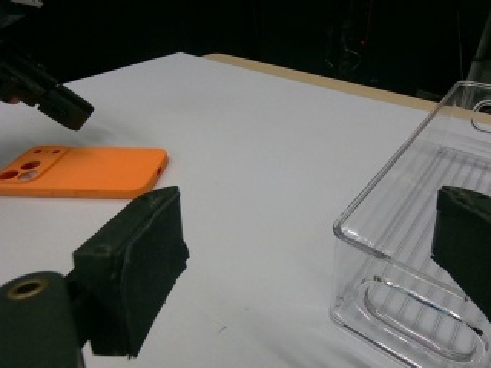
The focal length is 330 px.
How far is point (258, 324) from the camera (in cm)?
20.1
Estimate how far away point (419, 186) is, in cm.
30.7
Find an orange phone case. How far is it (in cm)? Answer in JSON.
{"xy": [56, 170], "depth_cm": 31.9}
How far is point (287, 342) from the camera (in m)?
0.192
